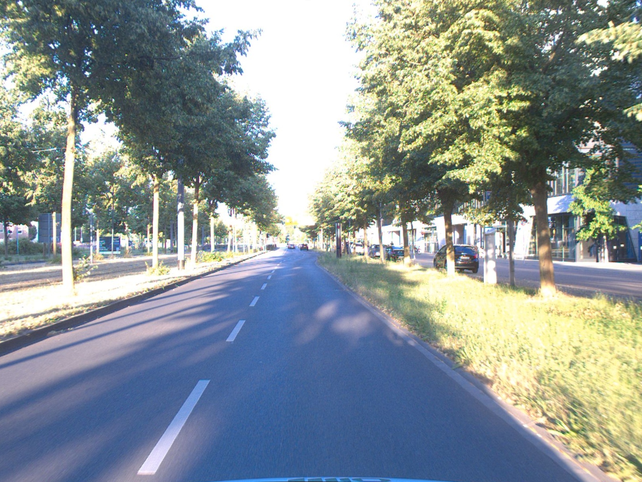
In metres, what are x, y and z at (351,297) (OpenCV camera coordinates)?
(0.88, 1.55, 18.76)

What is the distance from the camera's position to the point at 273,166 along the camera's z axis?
36679mm

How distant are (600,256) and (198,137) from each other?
30.8 m

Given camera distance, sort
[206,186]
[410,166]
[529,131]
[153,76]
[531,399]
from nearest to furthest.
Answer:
[531,399], [529,131], [153,76], [410,166], [206,186]

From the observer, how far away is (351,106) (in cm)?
2804

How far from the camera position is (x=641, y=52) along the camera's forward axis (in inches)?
273

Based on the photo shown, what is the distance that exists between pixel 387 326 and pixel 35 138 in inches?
1133

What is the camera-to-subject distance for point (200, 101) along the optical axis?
15.3 m

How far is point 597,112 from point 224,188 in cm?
4279

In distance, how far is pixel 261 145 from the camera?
117 ft

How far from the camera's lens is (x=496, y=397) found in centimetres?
660

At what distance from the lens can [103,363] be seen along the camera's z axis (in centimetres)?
806

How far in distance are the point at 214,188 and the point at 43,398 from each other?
38230 millimetres

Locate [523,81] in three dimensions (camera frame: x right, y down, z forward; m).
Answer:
(4.14, -3.10, 13.37)

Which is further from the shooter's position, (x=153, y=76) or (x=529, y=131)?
(x=153, y=76)

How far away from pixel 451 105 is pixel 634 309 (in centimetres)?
525

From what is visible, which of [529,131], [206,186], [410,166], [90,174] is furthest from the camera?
[90,174]

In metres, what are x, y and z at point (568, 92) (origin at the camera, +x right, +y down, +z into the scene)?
(4.83, -2.74, 12.72)

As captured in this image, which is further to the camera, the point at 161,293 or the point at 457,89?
the point at 161,293

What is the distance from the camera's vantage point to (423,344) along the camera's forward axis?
33.2 ft

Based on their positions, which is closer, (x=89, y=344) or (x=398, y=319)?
(x=89, y=344)

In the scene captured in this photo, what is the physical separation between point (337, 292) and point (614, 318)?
10.1 metres

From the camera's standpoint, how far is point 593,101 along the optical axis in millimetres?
12833
